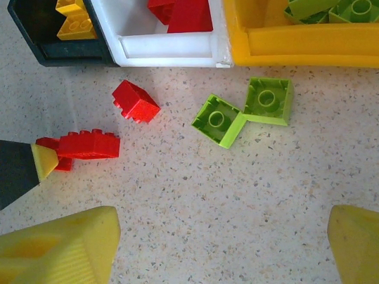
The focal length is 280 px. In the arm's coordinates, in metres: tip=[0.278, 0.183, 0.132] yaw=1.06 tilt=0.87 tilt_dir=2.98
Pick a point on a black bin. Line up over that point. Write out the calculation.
Black bin: pixel (35, 39)
Going straight down, the gripper lands at: (286, 216)
Gap right in the picture ≈ -0.247 m
Gap up in the picture ≈ 0.185 m
Picture right, in the arm's axes = (cos(yaw), sin(yaw)) = (cos(1.06), sin(1.06)) = (0.489, 0.872)
Picture up, in the arm's axes = (-sin(yaw), cos(yaw)) = (-0.872, 0.489)
Move = gap right × picture right + gap up × picture up = -0.247 × (0.489, 0.872) + 0.185 × (-0.872, 0.489) = (-0.282, -0.125) m
New position = tip + move = (0.278, 0.183) + (-0.282, -0.125) = (-0.004, 0.058) m
Length of the move = √((-0.282)² + (-0.125)²) = 0.308 m
Lined up before moving (within 0.02 m)? 0.308 ≥ 0.02, so no
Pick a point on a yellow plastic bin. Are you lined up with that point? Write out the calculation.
Yellow plastic bin: pixel (316, 45)
Going straight down, the gripper lands at: (286, 216)
Gap right in the picture ≈ 0.037 m
Gap up in the picture ≈ 0.109 m
Picture right, in the arm's axes = (cos(yaw), sin(yaw)) = (cos(1.06), sin(1.06)) = (0.489, 0.872)
Picture up, in the arm's axes = (-sin(yaw), cos(yaw)) = (-0.872, 0.489)
Move = gap right × picture right + gap up × picture up = 0.037 × (0.489, 0.872) + 0.109 × (-0.872, 0.489) = (-0.077, 0.086) m
New position = tip + move = (0.278, 0.183) + (-0.077, 0.086) = (0.201, 0.269) m
Length of the move = √((-0.077)² + 0.086²) = 0.115 m
Lined up (within 0.02 m)? 0.115 ≥ 0.02, so no
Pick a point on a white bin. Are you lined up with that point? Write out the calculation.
White bin: pixel (162, 48)
Going straight down, the gripper lands at: (286, 216)
Gap right in the picture ≈ -0.086 m
Gap up in the picture ≈ 0.137 m
Picture right, in the arm's axes = (cos(yaw), sin(yaw)) = (cos(1.06), sin(1.06)) = (0.489, 0.872)
Picture up, in the arm's axes = (-sin(yaw), cos(yaw)) = (-0.872, 0.489)
Move = gap right × picture right + gap up × picture up = -0.086 × (0.489, 0.872) + 0.137 × (-0.872, 0.489) = (-0.162, -0.008) m
New position = tip + move = (0.278, 0.183) + (-0.162, -0.008) = (0.116, 0.175) m
Length of the move = √((-0.162)² + (-0.008)²) = 0.162 m
Lined up (within 0.02 m)? 0.162 ≥ 0.02, so no
